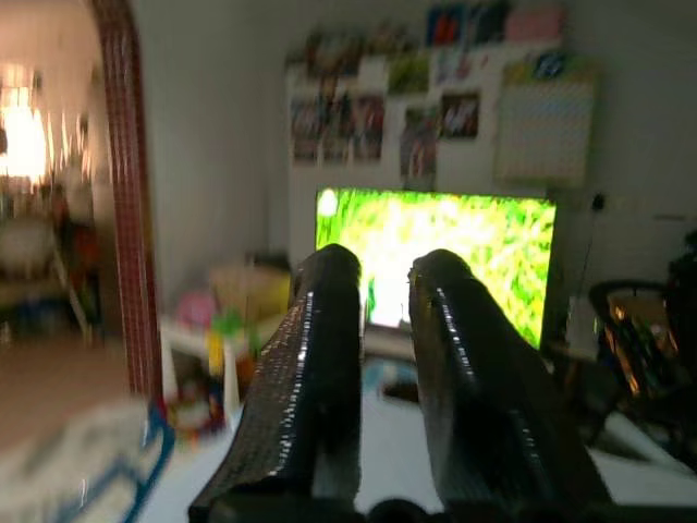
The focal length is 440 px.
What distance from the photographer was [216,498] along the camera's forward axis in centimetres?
6.7

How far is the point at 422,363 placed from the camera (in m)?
0.085

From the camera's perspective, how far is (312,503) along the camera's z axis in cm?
6.5

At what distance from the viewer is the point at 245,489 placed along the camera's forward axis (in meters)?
0.068

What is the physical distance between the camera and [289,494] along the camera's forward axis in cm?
6.8

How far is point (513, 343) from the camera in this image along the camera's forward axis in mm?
77

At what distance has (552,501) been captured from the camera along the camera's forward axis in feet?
0.218

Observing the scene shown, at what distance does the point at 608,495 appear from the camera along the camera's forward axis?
0.069 m

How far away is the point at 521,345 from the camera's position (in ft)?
0.255
